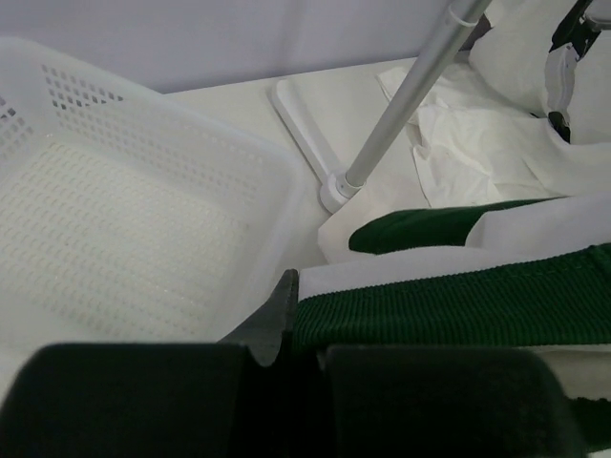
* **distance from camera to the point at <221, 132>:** 36.8 centimetres
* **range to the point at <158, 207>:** 42.5 centimetres
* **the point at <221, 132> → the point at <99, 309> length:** 21.6 centimetres
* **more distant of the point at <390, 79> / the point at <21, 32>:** the point at <390, 79>
